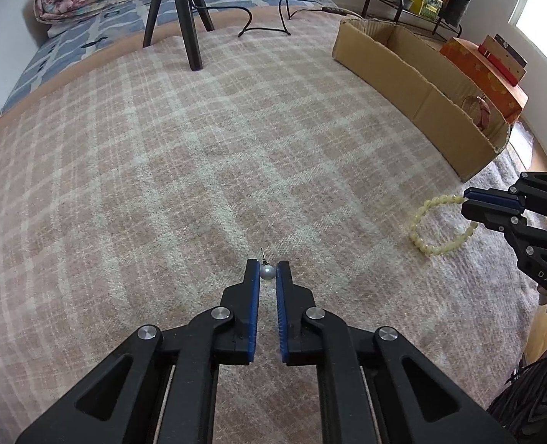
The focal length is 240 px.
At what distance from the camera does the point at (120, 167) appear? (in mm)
It's about 167 millimeters away.

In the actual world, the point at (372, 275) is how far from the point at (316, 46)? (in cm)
33.2 centimeters

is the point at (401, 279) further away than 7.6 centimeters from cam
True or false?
True.

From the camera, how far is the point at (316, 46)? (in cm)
The point at (316, 46) sits about 28.5 centimeters away.

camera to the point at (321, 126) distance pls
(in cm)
Somewhere near 20.7 centimeters.

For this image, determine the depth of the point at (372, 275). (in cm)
15.7 centimeters from the camera.

